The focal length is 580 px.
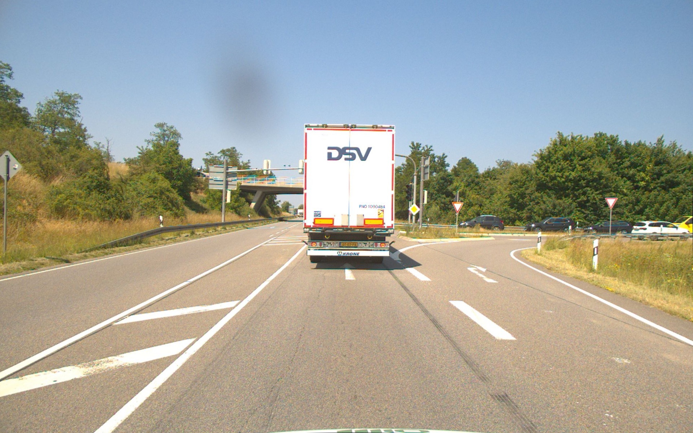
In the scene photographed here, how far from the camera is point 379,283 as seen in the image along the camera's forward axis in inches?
506

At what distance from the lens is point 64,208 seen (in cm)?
3238

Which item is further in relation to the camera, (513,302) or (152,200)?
(152,200)

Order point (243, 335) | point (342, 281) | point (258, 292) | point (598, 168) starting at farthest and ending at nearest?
point (598, 168)
point (342, 281)
point (258, 292)
point (243, 335)

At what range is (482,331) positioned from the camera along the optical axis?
7.70 m

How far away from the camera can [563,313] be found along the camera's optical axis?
9.28 metres

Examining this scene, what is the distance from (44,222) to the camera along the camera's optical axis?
89.7ft

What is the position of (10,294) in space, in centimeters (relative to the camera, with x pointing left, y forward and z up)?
(628, 1072, -144)

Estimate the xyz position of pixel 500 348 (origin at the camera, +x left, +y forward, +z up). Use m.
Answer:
(-1.75, 6.86, -1.52)

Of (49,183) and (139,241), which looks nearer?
(139,241)

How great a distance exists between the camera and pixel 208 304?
9608 millimetres

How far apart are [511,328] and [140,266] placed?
11524mm

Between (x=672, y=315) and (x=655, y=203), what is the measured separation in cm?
5734

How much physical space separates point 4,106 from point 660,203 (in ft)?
238

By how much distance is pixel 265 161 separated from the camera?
5753 centimetres

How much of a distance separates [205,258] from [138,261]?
209 centimetres

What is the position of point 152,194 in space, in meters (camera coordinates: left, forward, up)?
(15.31, 44.60, 1.37)

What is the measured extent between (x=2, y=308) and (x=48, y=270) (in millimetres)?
6452

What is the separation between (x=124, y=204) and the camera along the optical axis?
3804cm

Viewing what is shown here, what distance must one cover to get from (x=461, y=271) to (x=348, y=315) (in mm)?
7906

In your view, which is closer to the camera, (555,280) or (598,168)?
(555,280)

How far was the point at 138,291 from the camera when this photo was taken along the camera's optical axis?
11062 millimetres

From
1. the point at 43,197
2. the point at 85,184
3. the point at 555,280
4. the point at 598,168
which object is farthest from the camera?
the point at 598,168
